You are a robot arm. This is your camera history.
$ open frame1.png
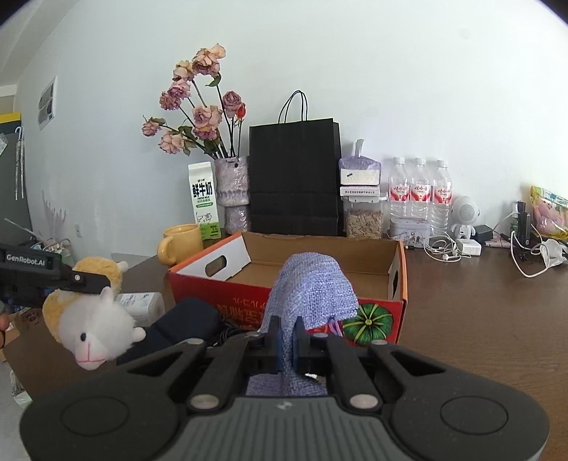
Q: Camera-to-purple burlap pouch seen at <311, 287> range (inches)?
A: 5.2
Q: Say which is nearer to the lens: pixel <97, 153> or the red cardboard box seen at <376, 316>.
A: red cardboard box seen at <376, 316>
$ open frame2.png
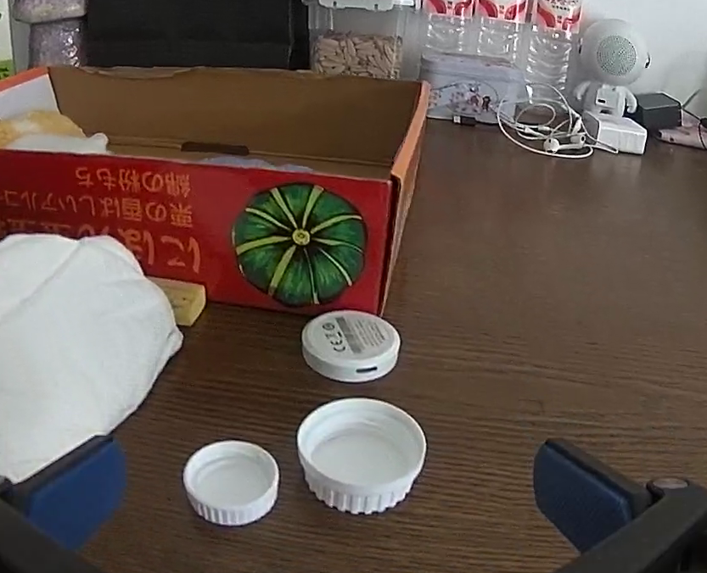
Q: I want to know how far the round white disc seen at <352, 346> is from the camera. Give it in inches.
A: 10.2
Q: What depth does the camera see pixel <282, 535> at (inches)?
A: 7.2
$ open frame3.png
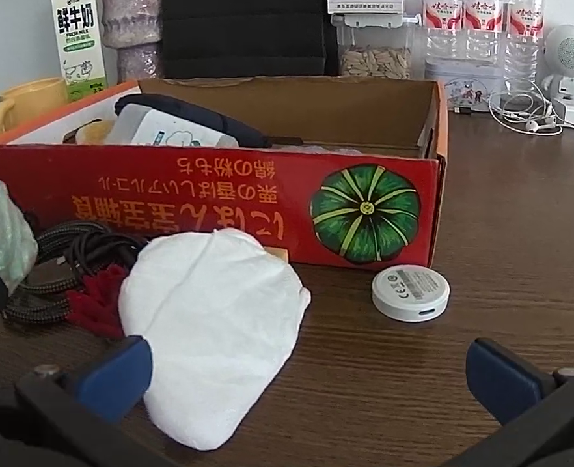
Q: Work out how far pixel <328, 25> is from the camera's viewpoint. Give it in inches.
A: 24.9
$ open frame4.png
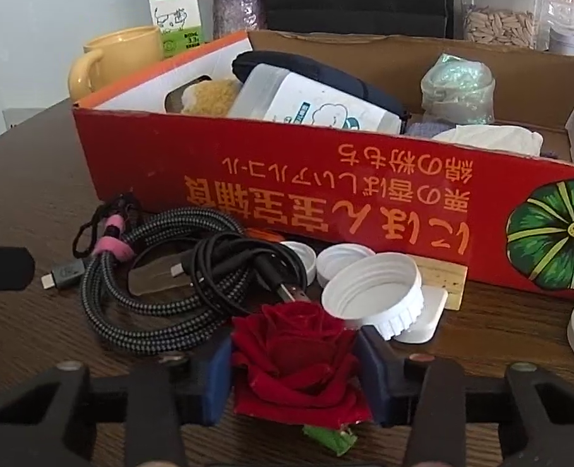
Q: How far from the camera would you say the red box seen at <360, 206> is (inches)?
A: 8.5
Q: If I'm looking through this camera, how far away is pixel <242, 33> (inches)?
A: 16.8
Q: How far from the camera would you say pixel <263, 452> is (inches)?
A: 6.0
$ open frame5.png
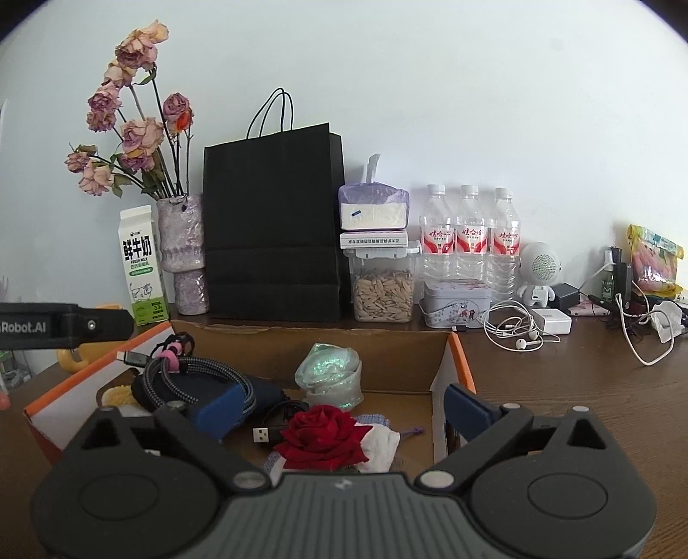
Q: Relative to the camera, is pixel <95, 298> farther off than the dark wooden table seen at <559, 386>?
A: Yes
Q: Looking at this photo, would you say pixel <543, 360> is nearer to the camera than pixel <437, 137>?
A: Yes
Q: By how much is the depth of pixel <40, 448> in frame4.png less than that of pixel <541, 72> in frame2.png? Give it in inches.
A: 24.7
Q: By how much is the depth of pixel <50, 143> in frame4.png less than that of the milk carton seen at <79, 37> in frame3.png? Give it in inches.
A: 9.3
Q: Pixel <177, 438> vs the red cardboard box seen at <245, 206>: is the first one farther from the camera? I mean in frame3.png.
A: No
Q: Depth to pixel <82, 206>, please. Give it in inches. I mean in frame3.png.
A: 12.4
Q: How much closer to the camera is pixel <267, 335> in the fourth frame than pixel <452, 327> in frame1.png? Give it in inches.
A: 6.7
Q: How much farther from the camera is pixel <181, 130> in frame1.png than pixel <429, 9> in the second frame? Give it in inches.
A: 4.2
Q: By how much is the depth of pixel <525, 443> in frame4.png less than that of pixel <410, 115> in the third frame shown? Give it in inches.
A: 15.0
